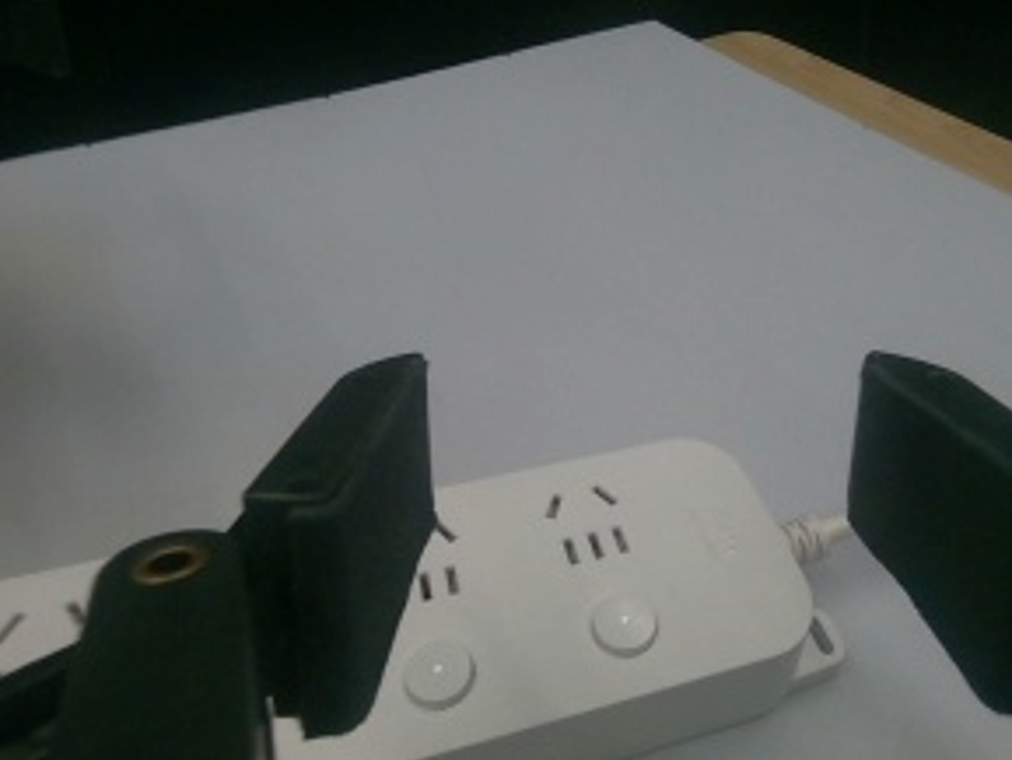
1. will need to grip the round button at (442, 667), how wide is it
15 mm or so.
